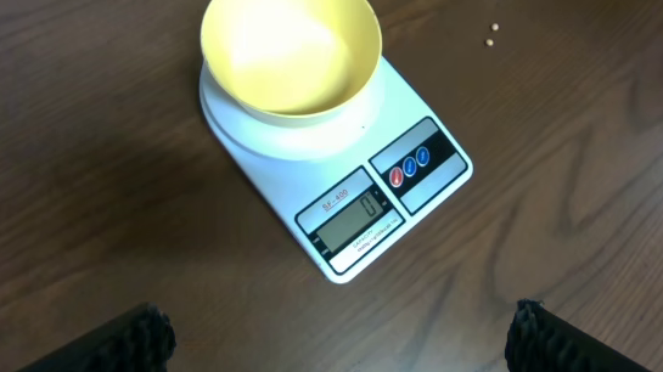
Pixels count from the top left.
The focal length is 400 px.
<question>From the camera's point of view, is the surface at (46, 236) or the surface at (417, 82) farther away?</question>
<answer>the surface at (417, 82)</answer>
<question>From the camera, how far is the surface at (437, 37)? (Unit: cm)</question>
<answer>about 37.6 cm</answer>
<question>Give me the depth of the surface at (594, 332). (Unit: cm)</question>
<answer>about 30.4 cm</answer>
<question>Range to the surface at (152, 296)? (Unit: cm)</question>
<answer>about 28.3 cm</answer>
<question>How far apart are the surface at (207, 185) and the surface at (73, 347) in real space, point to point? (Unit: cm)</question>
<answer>about 24.3 cm</answer>
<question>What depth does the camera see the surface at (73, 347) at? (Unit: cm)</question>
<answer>about 7.5 cm</answer>
